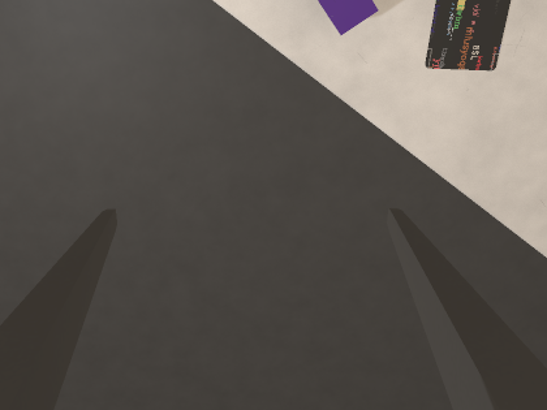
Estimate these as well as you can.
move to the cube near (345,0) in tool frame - 6.4 cm to the right / 0.3 cm up / 27.3 cm forward
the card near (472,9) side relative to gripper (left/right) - right
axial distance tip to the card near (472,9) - 30.3 cm
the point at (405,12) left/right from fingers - 11.4 cm to the right
